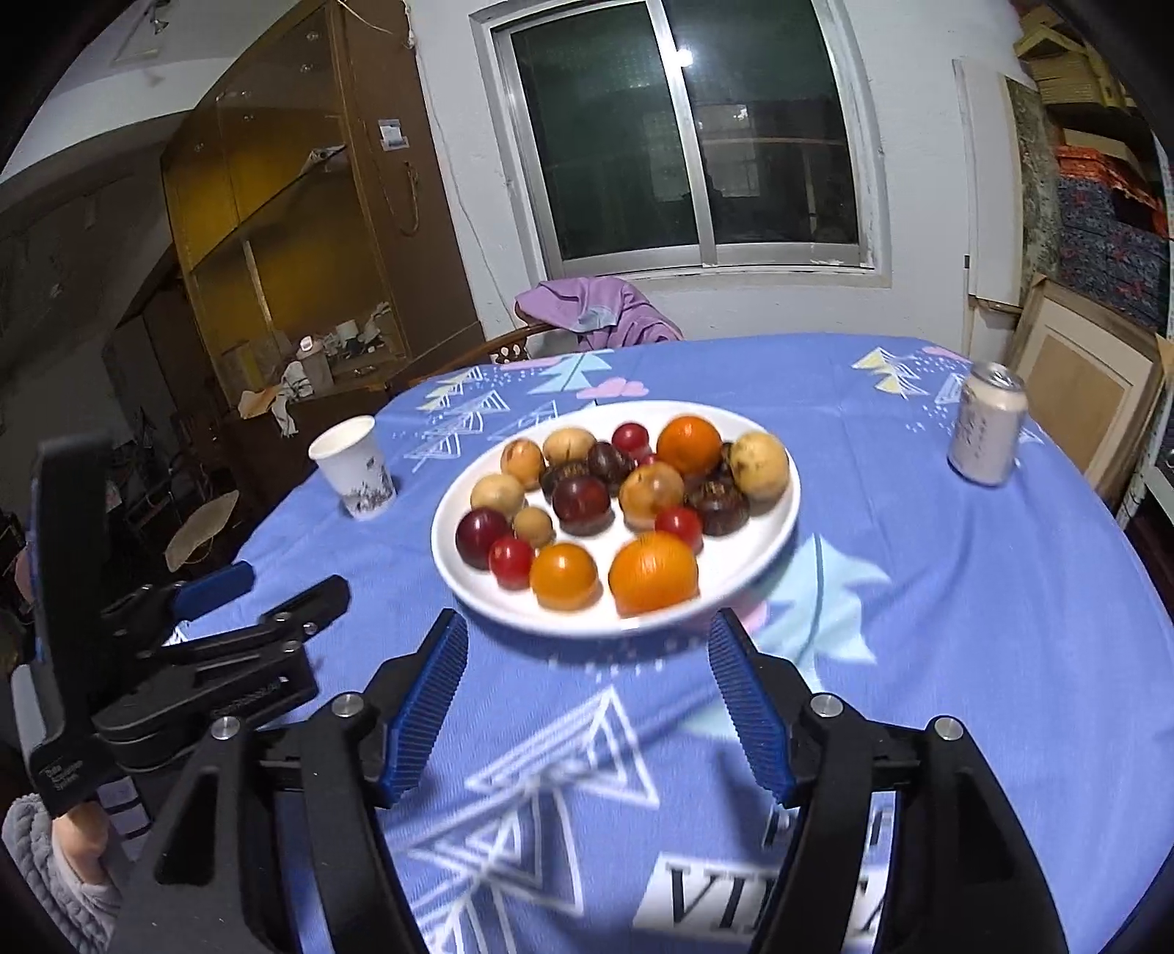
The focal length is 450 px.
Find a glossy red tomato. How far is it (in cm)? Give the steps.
Position in the image: (511, 558)
Endpoints: (505, 587), (515, 535)
Span in pixels = √((515 − 505)² + (587 − 535)²) = 53 px
Physical span ≈ 3.2 cm
Depth = focal length × physical span ÷ span in pixels = 450 × 3.2 ÷ 53 = 27.2 cm
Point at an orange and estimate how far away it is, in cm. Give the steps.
Position in the image: (654, 571)
Endpoints: (608, 584), (695, 558)
Span in pixels = √((695 − 608)² + (584 − 558)²) = 91 px
Physical span ≈ 4.7 cm
Depth = focal length × physical span ÷ span in pixels = 450 × 4.7 ÷ 91 = 23.2 cm
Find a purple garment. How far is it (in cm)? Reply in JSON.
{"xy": [609, 312], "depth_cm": 107.2}
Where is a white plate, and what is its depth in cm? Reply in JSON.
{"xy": [731, 561], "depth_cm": 26.5}
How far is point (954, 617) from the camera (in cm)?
19.1
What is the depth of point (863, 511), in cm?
28.3
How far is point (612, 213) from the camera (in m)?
1.298
